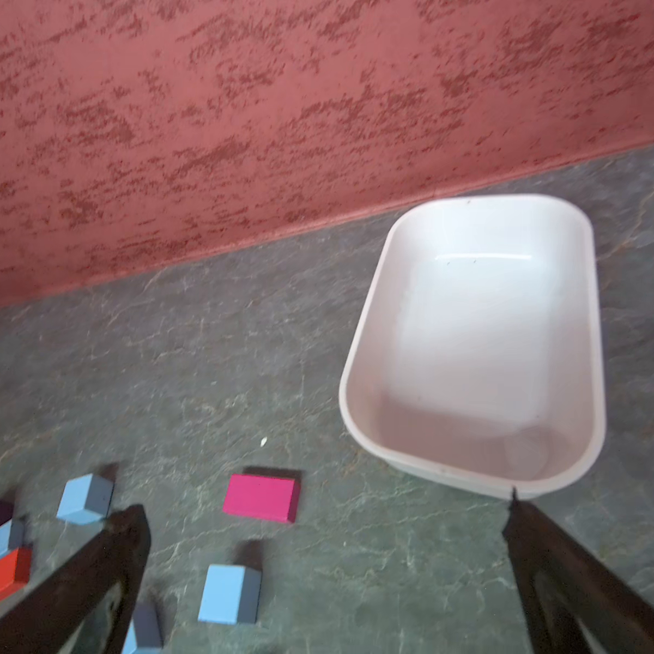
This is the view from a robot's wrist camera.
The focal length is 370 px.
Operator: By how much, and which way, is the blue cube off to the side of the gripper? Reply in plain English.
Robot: Close to 6.5 cm to the left.
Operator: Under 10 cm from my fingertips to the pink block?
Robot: No
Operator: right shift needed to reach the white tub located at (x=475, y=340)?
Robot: Yes
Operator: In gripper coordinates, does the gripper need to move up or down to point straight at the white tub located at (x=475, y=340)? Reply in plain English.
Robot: You'd move down.
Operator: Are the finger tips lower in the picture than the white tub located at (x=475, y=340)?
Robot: Yes.
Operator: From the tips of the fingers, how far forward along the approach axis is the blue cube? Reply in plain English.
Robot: 8.3 cm more.
